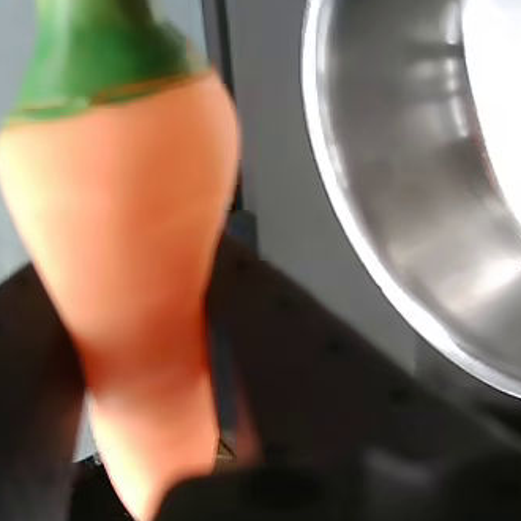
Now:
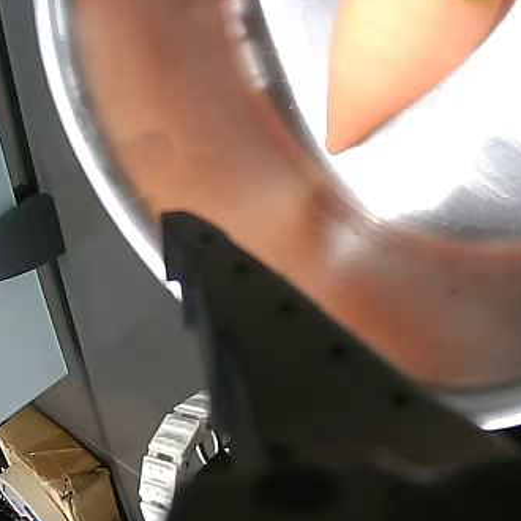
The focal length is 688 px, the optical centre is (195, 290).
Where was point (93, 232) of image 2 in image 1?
[290, 249]
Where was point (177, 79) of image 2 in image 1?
[401, 120]
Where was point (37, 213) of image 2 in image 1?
[239, 226]
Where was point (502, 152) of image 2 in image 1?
out of view
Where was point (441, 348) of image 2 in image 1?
out of view
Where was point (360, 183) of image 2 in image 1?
out of view
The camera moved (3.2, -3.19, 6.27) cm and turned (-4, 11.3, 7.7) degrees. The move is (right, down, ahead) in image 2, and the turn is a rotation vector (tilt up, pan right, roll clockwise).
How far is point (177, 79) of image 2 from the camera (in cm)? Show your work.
Match in image 1: (401, 120)
Lens distortion: too large to triangulate
Depth ≈ 25.8 cm
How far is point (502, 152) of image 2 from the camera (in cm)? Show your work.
Match in image 1: out of view, so can't triangulate
Depth ≈ 22.9 cm
